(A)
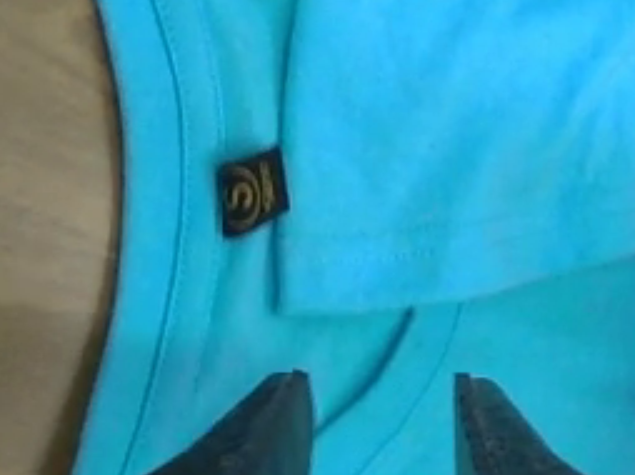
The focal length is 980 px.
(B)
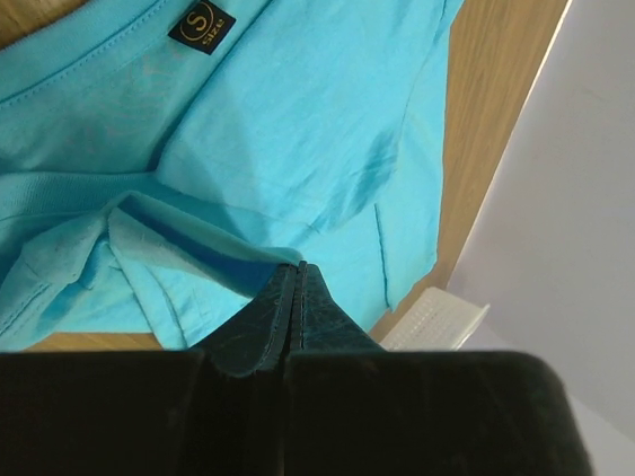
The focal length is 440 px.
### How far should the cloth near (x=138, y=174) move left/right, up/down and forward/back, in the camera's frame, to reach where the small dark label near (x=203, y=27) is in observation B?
32 mm right / 47 mm up / 25 mm back

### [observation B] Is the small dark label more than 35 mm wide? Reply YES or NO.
NO

